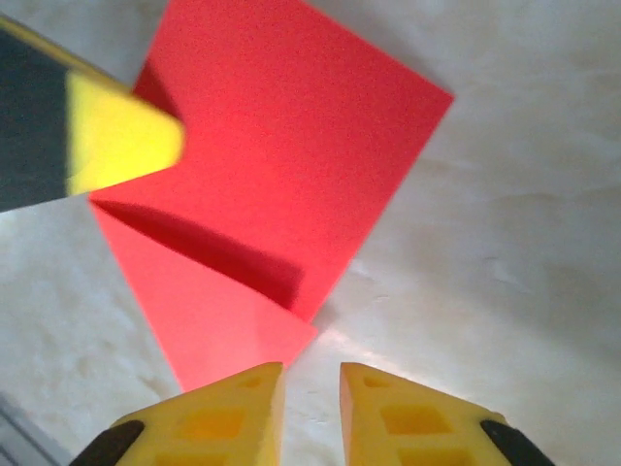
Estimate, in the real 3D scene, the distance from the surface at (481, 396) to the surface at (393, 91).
about 11.7 centimeters
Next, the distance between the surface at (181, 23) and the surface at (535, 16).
about 11.8 centimeters
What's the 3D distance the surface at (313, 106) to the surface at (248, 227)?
about 5.2 centimeters
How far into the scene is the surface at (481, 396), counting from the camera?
about 14.1 centimeters
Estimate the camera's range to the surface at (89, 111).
about 10.6 centimeters
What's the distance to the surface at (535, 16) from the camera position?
about 12.5 centimeters
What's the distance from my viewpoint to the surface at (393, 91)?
about 13.9 centimeters
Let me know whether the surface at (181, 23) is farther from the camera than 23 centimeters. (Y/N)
N
